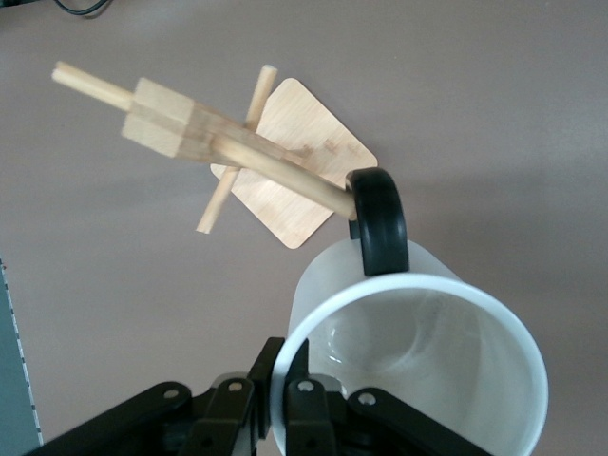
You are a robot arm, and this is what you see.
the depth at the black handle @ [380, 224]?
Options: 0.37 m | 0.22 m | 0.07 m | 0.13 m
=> 0.13 m
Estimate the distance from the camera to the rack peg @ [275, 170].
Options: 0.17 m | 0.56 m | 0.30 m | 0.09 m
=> 0.17 m
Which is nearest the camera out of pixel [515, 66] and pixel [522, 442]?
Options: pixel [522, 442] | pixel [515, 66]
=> pixel [522, 442]
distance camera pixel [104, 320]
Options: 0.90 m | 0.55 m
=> 0.55 m
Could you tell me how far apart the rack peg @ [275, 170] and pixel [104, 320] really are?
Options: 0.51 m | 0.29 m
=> 0.51 m
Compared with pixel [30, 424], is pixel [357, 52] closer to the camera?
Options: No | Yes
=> Yes
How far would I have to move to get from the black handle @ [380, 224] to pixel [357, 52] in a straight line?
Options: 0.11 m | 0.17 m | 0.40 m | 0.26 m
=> 0.40 m
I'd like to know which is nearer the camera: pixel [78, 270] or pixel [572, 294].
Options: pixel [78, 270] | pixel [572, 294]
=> pixel [572, 294]
